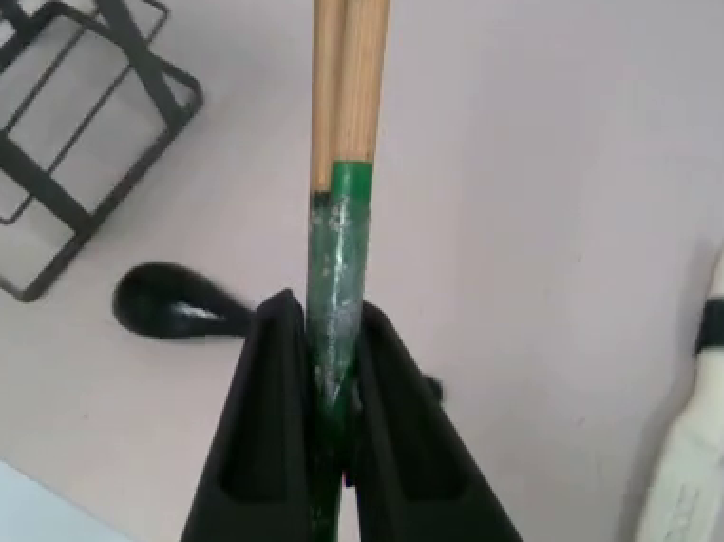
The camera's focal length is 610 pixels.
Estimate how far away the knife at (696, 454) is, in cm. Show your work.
True size: about 2.6 cm
Edges: (664, 445), (720, 462)
Size in pixels = sqrt((720 - 664)^2 + (462 - 445)^2) = 59 px
Depth = focal length * true size / size in pixels = 610 * 2.6 / 59 = 26.9 cm
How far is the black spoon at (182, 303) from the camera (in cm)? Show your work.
True size: about 3.5 cm
Edges: (182, 267), (182, 337)
Size in pixels = 337 - 267 = 70 px
Depth = focal length * true size / size in pixels = 610 * 3.5 / 70 = 30.5 cm
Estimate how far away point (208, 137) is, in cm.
35.2
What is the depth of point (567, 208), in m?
0.33
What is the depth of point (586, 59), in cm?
35.6
